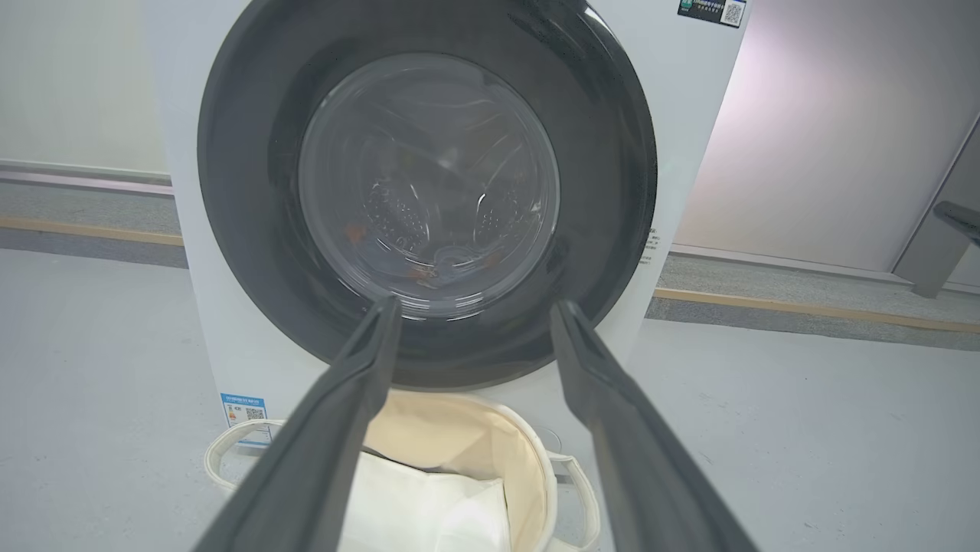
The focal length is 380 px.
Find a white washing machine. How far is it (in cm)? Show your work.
Location: (437, 150)
Endpoints: (184, 241), (671, 241)
Span in the image = 671 - 184 = 487 px
Physical span: about 59.1 cm
Depth = focal length * physical span / span in the image = 380 * 59.1 / 487 = 46.1 cm
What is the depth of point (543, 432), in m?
0.60
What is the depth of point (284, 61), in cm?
34.6
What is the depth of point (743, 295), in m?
1.22
